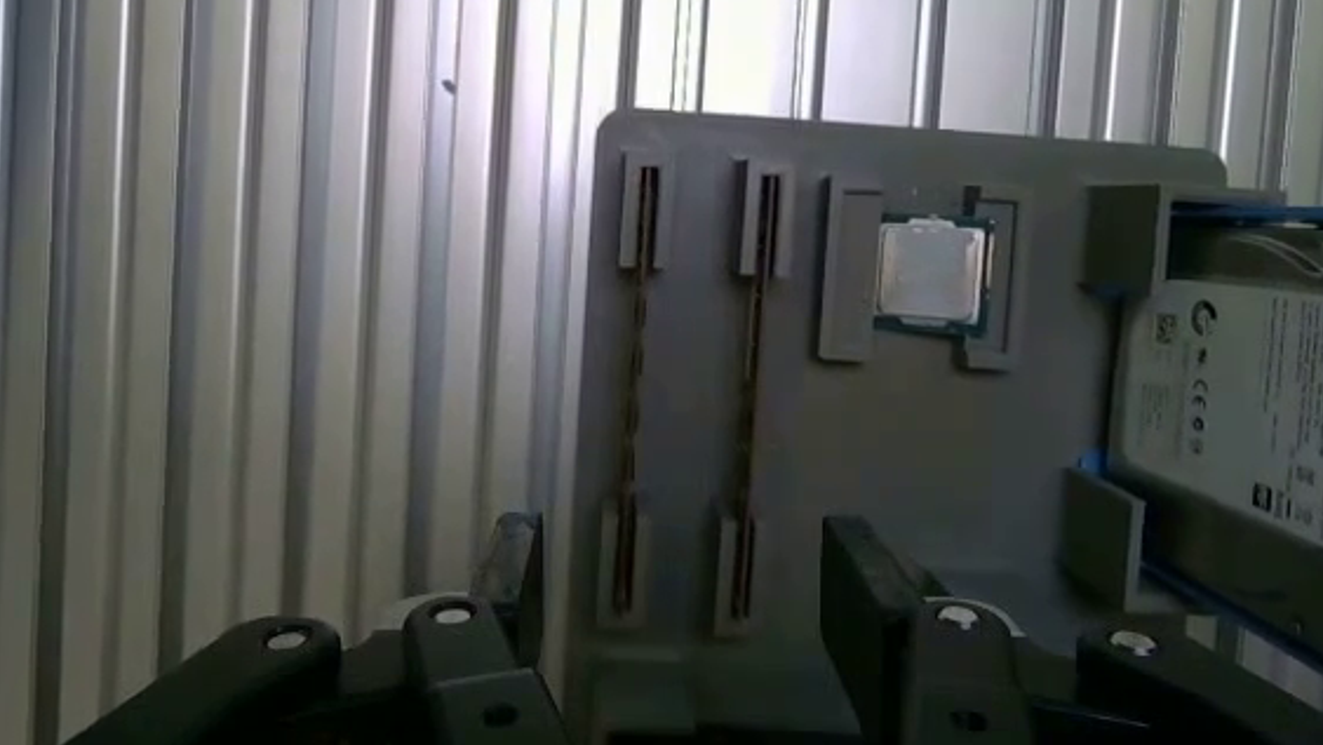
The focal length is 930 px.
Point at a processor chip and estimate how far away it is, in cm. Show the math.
Position in the image: (931, 259)
Edges: (927, 329), (937, 219)
Size in pixels = √((937 − 927)² + (329 − 219)²) = 110 px
Actual size ≈ 3.5 cm
Depth = focal length × actual size / size in pixels = 930 × 3.5 / 110 = 29.6 cm
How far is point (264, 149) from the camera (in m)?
0.297
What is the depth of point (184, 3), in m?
0.295
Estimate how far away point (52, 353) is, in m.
0.299
